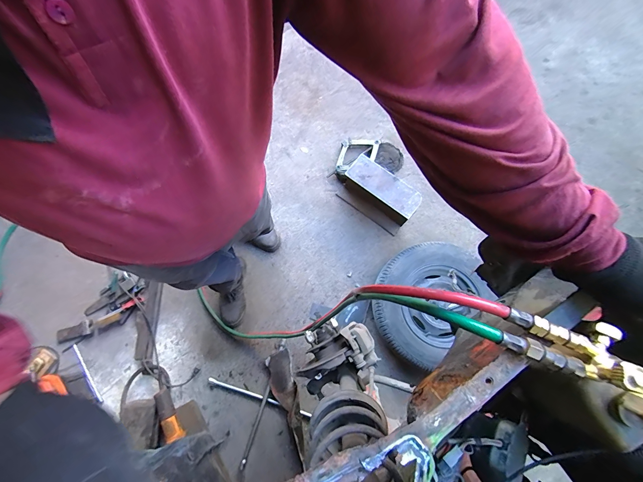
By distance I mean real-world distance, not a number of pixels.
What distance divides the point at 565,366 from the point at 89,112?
1.490 ft

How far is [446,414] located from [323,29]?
35.9cm

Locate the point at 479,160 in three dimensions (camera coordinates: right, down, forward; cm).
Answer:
(14.4, -7.4, 26.5)

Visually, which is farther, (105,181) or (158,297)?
(158,297)

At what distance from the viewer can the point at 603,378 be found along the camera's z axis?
0.280 meters

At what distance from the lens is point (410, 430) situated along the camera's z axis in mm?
276

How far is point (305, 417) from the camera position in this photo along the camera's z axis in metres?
1.230

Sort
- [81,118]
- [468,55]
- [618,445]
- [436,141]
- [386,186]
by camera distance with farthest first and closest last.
[386,186] > [618,445] > [436,141] > [468,55] > [81,118]

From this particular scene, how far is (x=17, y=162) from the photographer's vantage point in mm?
200

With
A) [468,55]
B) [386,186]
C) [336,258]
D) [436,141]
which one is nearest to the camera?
[468,55]

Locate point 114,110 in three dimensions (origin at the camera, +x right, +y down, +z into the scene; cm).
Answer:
(-14.8, -9.4, 20.8)

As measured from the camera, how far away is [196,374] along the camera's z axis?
1.271m

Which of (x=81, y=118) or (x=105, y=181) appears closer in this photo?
(x=81, y=118)

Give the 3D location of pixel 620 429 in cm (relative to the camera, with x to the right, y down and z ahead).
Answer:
(35.8, 22.6, 34.9)

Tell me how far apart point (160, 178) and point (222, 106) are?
0.089m

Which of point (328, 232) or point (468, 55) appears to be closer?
point (468, 55)

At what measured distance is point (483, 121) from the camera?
0.250 metres

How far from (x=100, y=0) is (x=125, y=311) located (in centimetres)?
144.5

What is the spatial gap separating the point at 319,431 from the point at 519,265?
476 millimetres

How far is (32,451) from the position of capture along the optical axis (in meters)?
0.198

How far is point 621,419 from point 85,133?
614 mm

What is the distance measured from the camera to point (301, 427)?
46.52 inches

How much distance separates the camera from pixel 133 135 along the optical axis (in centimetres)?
22.7
